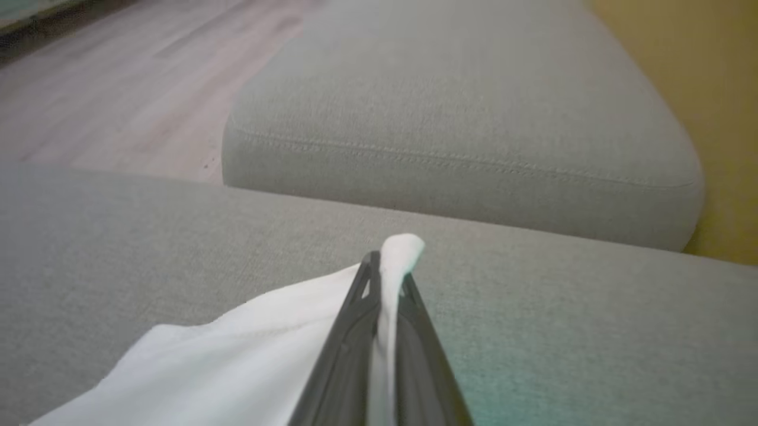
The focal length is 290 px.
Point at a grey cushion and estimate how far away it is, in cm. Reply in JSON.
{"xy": [472, 110], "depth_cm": 29.7}
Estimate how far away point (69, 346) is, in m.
0.13
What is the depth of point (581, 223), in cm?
28.7
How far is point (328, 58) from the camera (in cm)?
36.3
